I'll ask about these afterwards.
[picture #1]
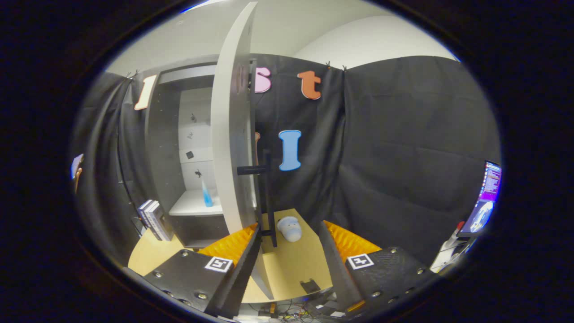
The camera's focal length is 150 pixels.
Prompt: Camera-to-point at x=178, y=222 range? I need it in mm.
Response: 466 millimetres

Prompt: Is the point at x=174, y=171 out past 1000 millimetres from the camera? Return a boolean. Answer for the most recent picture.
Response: false

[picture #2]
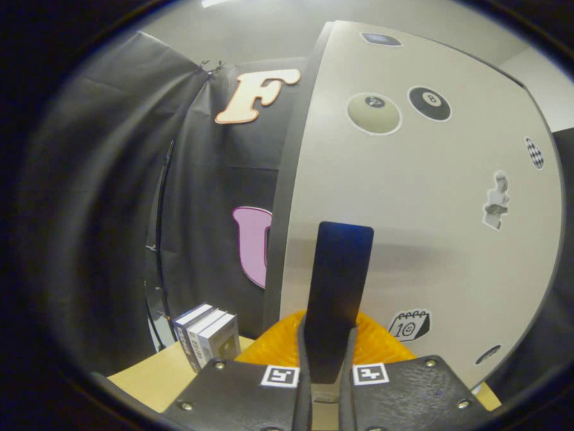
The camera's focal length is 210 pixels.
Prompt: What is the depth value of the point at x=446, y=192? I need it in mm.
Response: 113 millimetres

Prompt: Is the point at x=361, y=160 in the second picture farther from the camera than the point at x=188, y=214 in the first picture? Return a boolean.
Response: false

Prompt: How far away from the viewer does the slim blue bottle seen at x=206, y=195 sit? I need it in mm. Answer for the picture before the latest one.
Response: 520 millimetres

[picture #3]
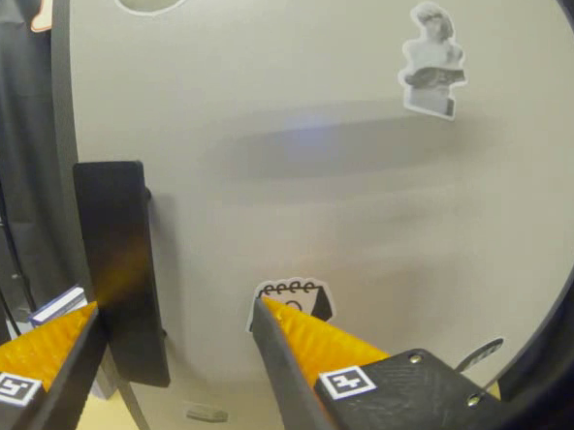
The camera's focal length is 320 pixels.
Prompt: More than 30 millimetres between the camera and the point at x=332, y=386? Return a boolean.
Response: true

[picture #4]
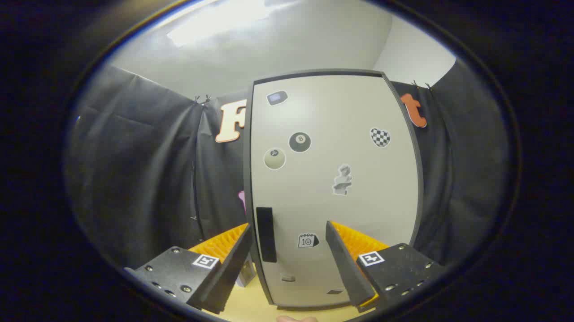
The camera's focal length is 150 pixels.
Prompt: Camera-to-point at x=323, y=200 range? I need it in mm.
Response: 204 millimetres

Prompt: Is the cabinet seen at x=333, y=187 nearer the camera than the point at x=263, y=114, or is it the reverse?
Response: the cabinet seen at x=333, y=187

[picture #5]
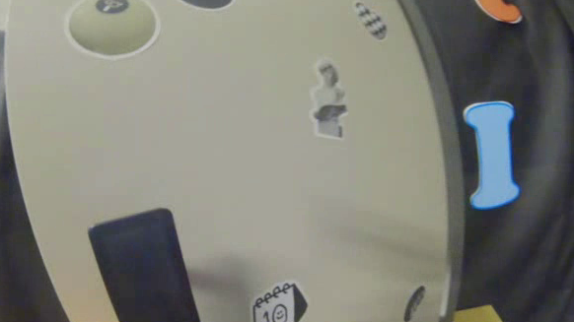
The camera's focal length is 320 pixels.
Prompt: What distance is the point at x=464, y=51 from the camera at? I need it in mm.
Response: 843 millimetres

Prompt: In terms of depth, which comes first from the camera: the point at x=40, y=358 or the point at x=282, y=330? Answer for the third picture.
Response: the point at x=40, y=358

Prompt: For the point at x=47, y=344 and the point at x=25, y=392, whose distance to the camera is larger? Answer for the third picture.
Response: the point at x=47, y=344

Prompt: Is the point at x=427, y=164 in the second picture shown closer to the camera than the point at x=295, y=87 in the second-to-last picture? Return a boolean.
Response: true

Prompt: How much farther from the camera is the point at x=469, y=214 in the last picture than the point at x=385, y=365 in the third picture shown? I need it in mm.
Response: 852 millimetres

